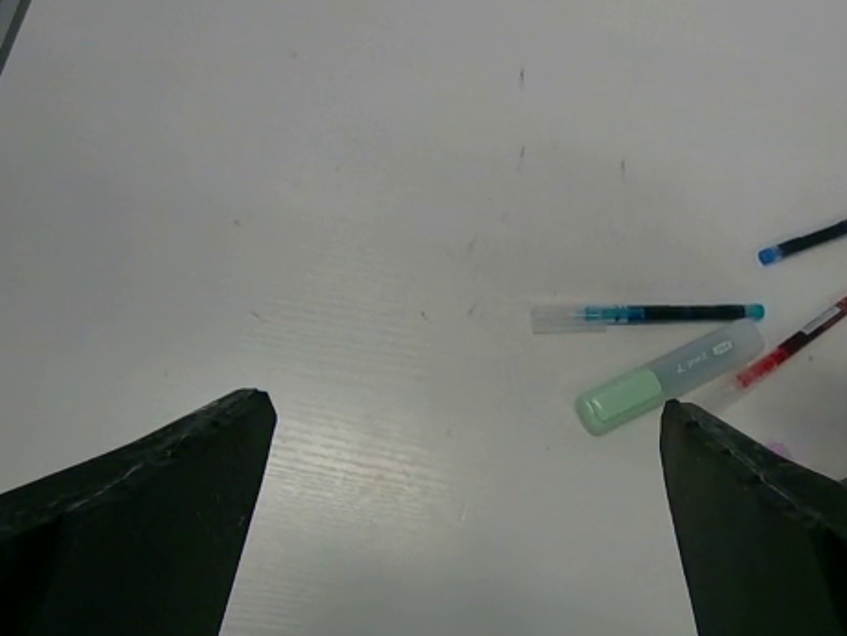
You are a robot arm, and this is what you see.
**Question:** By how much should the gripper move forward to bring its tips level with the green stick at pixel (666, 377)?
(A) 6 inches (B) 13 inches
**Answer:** A

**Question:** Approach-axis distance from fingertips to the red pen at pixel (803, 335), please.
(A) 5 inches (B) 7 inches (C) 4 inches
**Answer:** B

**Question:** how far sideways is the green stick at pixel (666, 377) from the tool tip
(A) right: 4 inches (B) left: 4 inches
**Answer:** A

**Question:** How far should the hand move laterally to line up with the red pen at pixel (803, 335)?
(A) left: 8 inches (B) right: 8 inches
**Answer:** B

